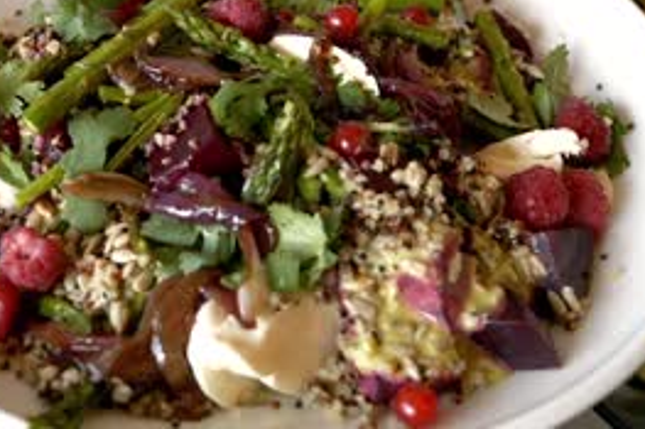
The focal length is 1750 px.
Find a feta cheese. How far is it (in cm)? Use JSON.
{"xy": [261, 349], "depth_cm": 60.1}
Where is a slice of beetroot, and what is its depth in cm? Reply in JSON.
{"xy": [518, 339], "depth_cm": 61.2}
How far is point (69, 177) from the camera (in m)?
0.657
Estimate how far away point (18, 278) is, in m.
0.638
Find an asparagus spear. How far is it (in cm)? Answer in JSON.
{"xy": [121, 50], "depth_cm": 70.5}
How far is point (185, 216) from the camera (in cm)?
64.0
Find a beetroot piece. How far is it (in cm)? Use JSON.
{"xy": [202, 202], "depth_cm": 64.0}
